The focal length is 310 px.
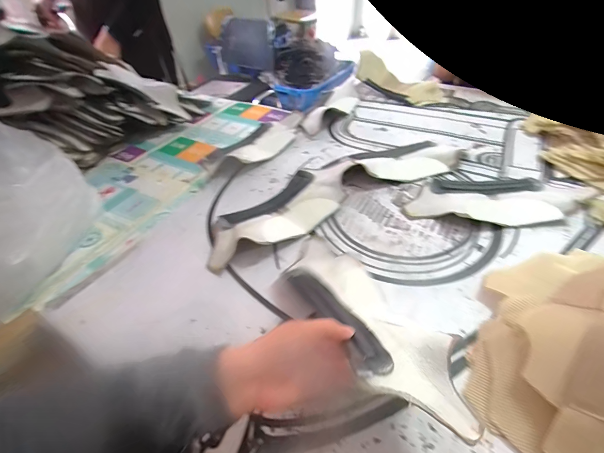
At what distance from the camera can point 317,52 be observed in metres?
2.23

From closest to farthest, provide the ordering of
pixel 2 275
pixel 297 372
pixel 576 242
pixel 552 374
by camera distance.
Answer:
pixel 297 372
pixel 552 374
pixel 2 275
pixel 576 242

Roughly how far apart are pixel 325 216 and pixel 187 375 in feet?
1.24

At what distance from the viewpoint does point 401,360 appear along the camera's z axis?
31.4 cm

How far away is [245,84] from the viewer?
1.90 meters

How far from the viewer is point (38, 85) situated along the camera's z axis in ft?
2.29

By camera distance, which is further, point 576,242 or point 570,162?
point 570,162

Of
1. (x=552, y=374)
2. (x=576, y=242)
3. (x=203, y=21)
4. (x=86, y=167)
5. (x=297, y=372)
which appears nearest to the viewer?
(x=297, y=372)

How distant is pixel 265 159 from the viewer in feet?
2.44

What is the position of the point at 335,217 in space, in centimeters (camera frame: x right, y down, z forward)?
(6.5, -1.6, 59.0)

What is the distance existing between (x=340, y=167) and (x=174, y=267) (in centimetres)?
37.5

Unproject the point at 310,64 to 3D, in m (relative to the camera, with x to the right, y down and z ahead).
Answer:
(0.062, -1.176, 2.232)

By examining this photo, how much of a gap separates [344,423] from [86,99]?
2.755 ft

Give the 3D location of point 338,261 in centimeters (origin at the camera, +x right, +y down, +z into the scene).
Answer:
(6.1, 5.7, 50.4)

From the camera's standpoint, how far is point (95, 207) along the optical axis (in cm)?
63.3

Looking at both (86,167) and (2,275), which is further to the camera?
(86,167)

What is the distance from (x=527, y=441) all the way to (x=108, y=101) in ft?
3.37

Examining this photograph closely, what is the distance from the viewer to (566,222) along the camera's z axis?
0.56 m

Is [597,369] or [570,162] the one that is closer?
[597,369]

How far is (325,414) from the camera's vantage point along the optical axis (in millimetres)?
361

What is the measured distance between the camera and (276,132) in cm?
82.3

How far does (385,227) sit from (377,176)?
4.92 inches

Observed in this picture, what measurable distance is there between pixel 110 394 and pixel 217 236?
0.31m
